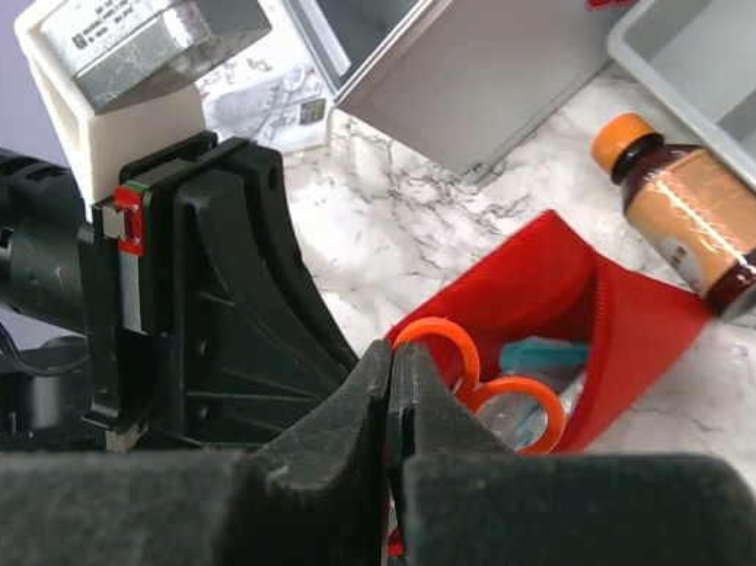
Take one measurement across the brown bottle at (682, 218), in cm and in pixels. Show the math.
True span ≈ 4.2 cm
Opposite edges: (654, 247), (730, 171)
Span in the image = √((730 - 654)² + (247 - 171)²) = 107 px
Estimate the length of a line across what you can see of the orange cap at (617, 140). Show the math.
True span ≈ 2.7 cm
Opposite edges: (596, 159), (643, 118)
Span in the image = √((643 - 596)² + (159 - 118)²) = 62 px
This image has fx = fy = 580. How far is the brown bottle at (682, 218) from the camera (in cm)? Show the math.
Distance = focal length · true span / span in the image = 580 · 4.2 / 107 = 22.8 cm
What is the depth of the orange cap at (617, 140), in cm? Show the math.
Distance = focal length · true span / span in the image = 580 · 2.7 / 62 = 25.3 cm
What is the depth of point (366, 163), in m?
0.404
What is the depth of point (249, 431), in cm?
20.7
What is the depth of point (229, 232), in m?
0.171
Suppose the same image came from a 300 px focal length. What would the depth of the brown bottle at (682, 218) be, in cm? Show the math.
Distance = focal length · true span / span in the image = 300 · 4.2 / 107 = 11.8 cm
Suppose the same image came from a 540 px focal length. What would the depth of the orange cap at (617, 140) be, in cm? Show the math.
Distance = focal length · true span / span in the image = 540 · 2.7 / 62 = 23.5 cm
